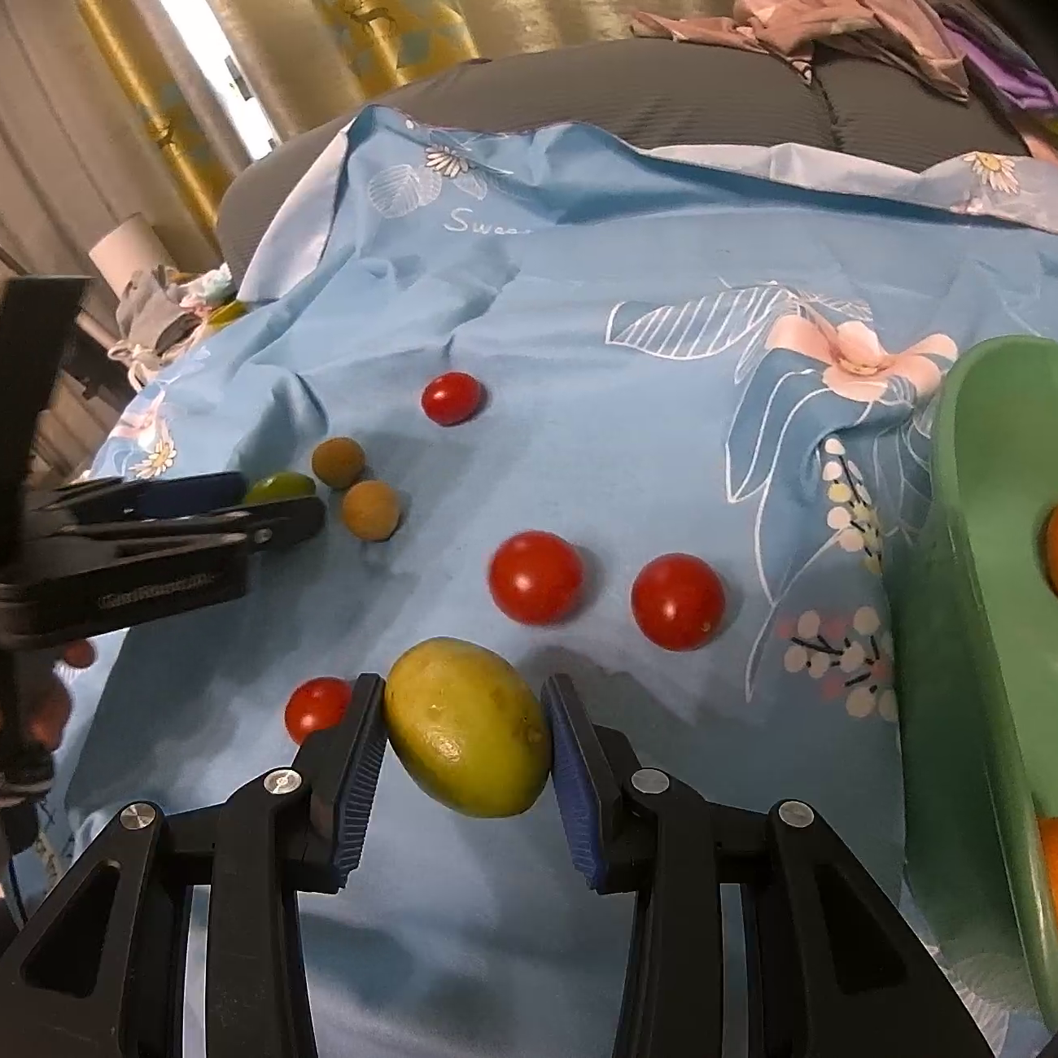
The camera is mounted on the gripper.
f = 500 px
Choose right or left: where is the yellow-green fruit at pixel 465,721 relative to the green fruit at pixel 285,483 in the photo?
A: left B: right
=> B
The spot occupied by the green fruit at pixel 285,483 is where the yellow fruit at pixel 370,509 needs to end up; what move in the camera's left/right, up/down and forward/back directions gets it there?
A: right 4.7 cm / up 1.6 cm / forward 2.2 cm B: left 4.7 cm / up 1.6 cm / forward 2.2 cm
=> B
Toward the green fruit at pixel 285,483 in the image: is the yellow-green fruit at pixel 465,721 moved up or down?
A: up B: down
=> A
Is the yellow-green fruit at pixel 465,721 narrow enough to fit between fingers with a 2 cm opening?
A: Yes B: No
=> B
Imagine the robot picked up the yellow fruit at pixel 370,509 and placed it at the yellow-green fruit at pixel 465,721. Would it have moved the object closer to the camera or farther from the camera?
A: farther B: closer
=> B
